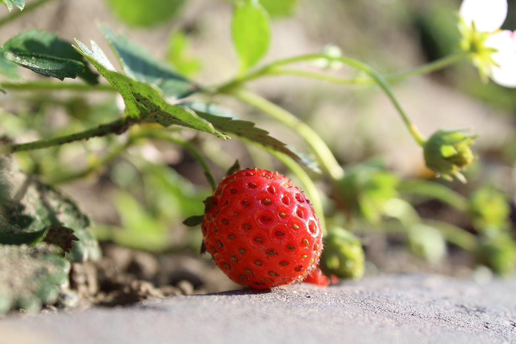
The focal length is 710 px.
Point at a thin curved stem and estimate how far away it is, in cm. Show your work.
Location: (355, 80)
Edges: (215, 88), (462, 58)
Size in pixels = √((462 − 215)² + (88 − 58)²) = 249 px
True size ≈ 6.4 cm
Depth = focal length × true size ÷ size in pixels = 710 × 6.4 ÷ 249 = 18.2 cm
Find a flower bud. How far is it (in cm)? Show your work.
Location: (449, 153)
Edges: (431, 136), (465, 182)
Size in pixels = √((465 − 431)² + (182 − 136)²) = 57 px
True size ≈ 1.3 cm
Depth = focal length × true size ÷ size in pixels = 710 × 1.3 ÷ 57 = 16.2 cm
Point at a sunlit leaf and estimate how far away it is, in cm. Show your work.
Location: (145, 97)
Edges: (75, 48), (226, 138)
Size in pixels = √((226 − 75)² + (138 − 48)²) = 176 px
True size ≈ 3.3 cm
Depth = focal length × true size ÷ size in pixels = 710 × 3.3 ÷ 176 = 13.3 cm
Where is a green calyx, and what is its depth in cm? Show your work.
Location: (477, 48)
Edges: (462, 20), (487, 80)
Size in pixels = √((487 − 462)² + (80 − 20)²) = 65 px
True size ≈ 1.7 cm
Depth = focal length × true size ÷ size in pixels = 710 × 1.7 ÷ 65 = 18.6 cm
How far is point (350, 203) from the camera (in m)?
0.20
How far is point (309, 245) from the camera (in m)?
0.14
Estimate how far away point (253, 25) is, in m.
0.18
